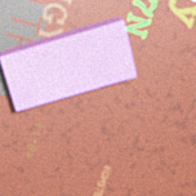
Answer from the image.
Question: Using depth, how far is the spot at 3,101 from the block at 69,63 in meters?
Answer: 0.049 m.

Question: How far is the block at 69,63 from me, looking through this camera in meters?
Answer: 0.299 m.

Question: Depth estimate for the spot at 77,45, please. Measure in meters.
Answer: 0.297 m.

